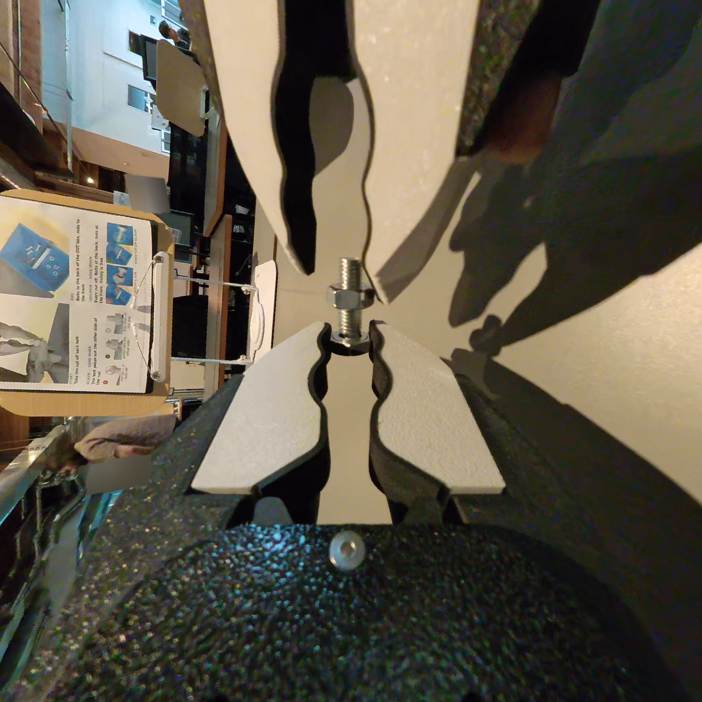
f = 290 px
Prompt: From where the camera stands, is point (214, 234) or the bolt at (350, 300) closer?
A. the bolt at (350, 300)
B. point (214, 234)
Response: A

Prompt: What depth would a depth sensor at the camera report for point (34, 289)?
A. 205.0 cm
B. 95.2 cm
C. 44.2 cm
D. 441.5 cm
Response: C

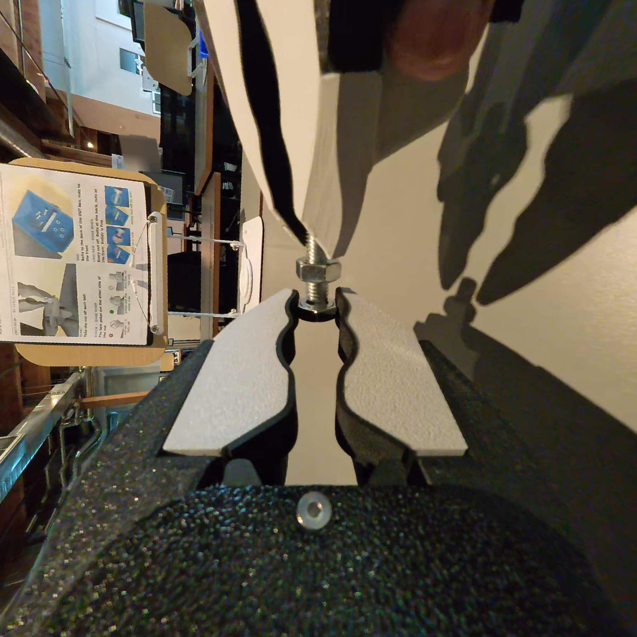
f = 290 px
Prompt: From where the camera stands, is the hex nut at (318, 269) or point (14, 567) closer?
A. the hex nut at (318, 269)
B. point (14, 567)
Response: A

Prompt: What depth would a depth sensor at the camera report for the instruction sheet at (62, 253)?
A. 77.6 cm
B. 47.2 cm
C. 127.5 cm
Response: B

